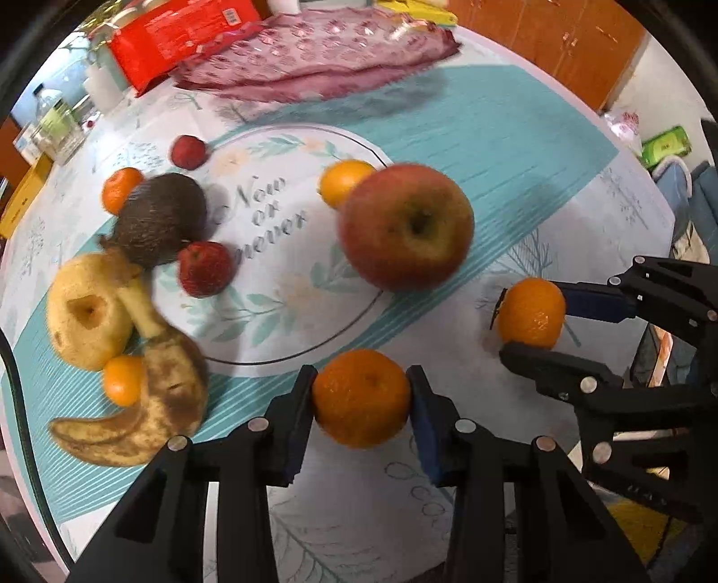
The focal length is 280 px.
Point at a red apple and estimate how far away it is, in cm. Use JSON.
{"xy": [407, 219], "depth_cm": 10.7}
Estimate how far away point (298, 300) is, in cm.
15.1
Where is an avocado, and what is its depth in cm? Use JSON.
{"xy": [163, 215], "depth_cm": 12.2}
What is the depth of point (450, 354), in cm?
14.2
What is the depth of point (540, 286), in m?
0.110
